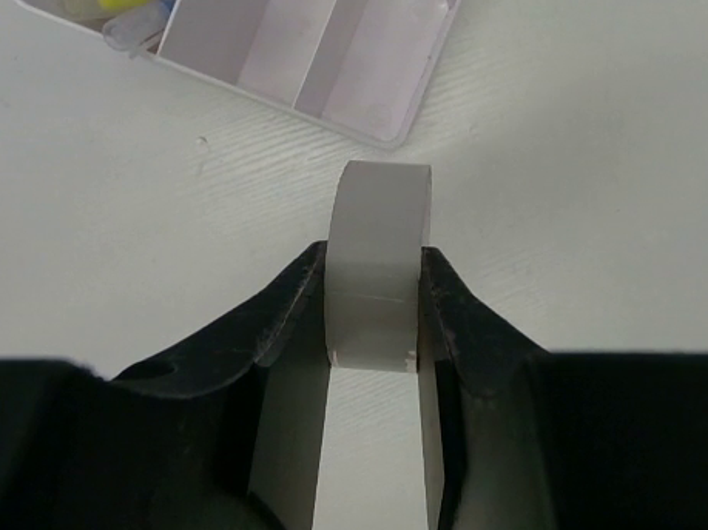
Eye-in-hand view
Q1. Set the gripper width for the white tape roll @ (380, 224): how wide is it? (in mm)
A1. roughly 20 millimeters

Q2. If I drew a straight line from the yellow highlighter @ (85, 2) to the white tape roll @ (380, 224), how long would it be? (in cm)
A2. roughly 16.3 centimeters

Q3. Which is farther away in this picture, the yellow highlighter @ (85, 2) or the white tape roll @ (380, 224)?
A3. the yellow highlighter

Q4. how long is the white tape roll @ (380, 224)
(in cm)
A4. roughly 4.8 centimeters

